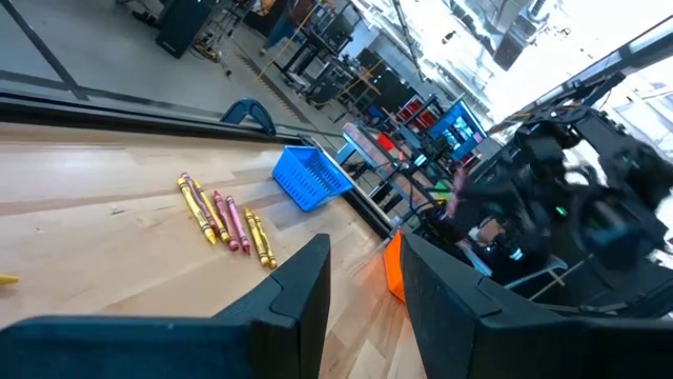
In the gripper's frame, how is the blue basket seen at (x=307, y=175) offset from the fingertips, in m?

Measured from the fingertips in the gripper's own frame, the blue basket seen at (x=307, y=175) lies 0.062 m to the left, 0.105 m down and 0.427 m forward.

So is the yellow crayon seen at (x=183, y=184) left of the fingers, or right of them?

Left, that's it.

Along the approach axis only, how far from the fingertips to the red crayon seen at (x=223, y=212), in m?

Looks like 0.267 m.

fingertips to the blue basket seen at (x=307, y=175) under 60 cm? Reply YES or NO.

YES

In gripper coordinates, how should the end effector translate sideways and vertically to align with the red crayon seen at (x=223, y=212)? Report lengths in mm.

In the gripper frame, pointing the fingers straight at the red crayon seen at (x=223, y=212) calls for a shift of 145 mm to the left and 101 mm down.

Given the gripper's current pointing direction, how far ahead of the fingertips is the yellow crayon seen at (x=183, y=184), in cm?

The yellow crayon seen at (x=183, y=184) is 26.1 cm ahead.

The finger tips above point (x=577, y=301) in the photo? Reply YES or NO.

YES.

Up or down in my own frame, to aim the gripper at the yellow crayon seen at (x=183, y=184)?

To aim directly at the yellow crayon seen at (x=183, y=184), the end effector must shift, in its own frame, down.

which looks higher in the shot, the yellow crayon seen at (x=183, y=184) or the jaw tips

In the shot, the yellow crayon seen at (x=183, y=184) appears higher than the jaw tips.

